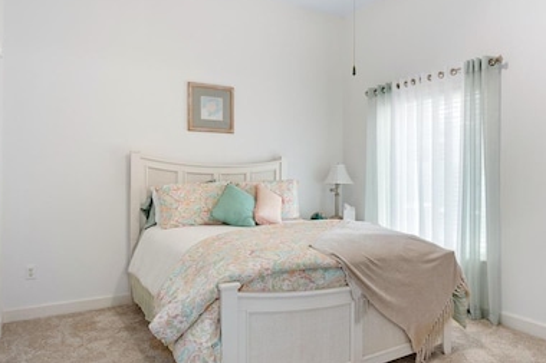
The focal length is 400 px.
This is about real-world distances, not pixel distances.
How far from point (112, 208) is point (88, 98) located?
93 centimetres

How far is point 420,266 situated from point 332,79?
114 inches

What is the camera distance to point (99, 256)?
11.4ft

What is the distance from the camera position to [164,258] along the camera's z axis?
2667mm

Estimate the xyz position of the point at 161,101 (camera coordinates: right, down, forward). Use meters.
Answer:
(-0.98, -0.72, 3.74)

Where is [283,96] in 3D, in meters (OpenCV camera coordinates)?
(0.13, -0.90, 4.34)

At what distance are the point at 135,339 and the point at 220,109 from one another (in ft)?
7.13

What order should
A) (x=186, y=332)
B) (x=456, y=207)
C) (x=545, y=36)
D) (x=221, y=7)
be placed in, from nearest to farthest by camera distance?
(x=186, y=332) → (x=545, y=36) → (x=456, y=207) → (x=221, y=7)

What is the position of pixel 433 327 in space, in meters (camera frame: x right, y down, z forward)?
(0.96, 0.87, 2.32)

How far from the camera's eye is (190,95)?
3.85 m

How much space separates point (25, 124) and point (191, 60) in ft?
4.80

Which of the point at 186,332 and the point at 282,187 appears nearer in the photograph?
the point at 186,332

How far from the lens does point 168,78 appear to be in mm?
3771

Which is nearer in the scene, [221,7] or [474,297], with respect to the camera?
[474,297]

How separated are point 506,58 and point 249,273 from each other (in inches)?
99.2

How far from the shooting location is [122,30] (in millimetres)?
3592

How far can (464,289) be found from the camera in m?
2.39

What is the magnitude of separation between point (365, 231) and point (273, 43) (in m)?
2.60

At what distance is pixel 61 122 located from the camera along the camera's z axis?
132 inches

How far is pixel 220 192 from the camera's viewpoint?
11.5 feet

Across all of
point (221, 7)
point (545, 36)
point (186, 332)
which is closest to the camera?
point (186, 332)

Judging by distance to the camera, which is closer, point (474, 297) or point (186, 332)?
point (186, 332)

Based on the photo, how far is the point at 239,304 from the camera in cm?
177
